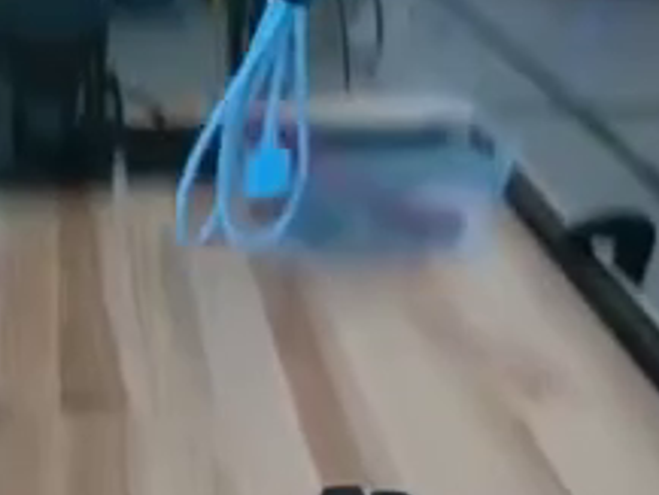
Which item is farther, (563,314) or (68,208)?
(68,208)

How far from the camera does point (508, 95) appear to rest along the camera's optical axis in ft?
11.958

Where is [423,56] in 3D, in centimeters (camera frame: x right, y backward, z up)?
(35.2, -390.5, 71.7)

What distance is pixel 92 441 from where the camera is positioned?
1.666 ft

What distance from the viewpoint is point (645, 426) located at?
0.576 m

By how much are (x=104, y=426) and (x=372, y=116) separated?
44.8 centimetres

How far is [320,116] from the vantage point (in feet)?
2.922

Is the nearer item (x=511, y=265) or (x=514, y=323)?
(x=514, y=323)

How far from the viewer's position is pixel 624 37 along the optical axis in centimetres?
440.0

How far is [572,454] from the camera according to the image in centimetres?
54.8

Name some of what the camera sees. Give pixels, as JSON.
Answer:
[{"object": "blue cable", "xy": [268, 37]}]

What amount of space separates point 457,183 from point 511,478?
9.71 inches

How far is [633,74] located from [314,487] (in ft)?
12.425

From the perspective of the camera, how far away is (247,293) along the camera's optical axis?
2.148ft

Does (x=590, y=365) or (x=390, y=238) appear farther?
(x=390, y=238)

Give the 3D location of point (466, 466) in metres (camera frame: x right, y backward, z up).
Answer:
(0.073, -0.527, -0.118)

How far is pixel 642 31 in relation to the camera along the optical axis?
451.4 centimetres

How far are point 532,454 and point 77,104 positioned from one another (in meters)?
0.432
